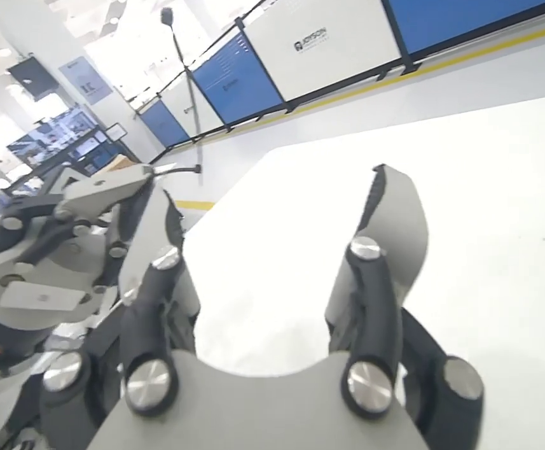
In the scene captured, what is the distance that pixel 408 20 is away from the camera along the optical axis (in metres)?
1.865

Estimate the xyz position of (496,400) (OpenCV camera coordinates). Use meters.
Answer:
(0.138, 0.105, 0.186)

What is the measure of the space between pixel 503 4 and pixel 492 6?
0.194ft

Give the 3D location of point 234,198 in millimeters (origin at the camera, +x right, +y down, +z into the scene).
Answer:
(-84, -66, 638)

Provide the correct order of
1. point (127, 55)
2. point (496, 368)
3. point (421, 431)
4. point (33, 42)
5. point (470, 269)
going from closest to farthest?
point (421, 431) → point (496, 368) → point (470, 269) → point (33, 42) → point (127, 55)

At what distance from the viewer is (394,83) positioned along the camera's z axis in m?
2.113

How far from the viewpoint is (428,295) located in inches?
9.81

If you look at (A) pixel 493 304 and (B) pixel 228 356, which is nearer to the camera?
(A) pixel 493 304

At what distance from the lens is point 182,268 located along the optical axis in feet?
0.297

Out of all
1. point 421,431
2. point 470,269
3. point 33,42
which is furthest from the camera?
point 33,42

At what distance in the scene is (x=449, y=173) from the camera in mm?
323

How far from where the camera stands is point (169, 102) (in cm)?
418.0

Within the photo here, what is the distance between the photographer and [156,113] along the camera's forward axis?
438.8cm

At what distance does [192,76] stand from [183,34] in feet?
6.873

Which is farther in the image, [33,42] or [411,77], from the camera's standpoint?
[33,42]

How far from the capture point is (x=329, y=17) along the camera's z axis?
213.9 cm

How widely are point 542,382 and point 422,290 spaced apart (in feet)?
0.296

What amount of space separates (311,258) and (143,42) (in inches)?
232.40

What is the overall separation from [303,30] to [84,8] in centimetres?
406.8

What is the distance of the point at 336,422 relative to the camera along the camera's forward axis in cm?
5.9

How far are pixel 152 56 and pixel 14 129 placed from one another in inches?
90.74

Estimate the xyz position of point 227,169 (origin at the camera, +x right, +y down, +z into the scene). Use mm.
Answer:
(-464, -601, 2935)

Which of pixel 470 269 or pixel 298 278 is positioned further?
pixel 298 278
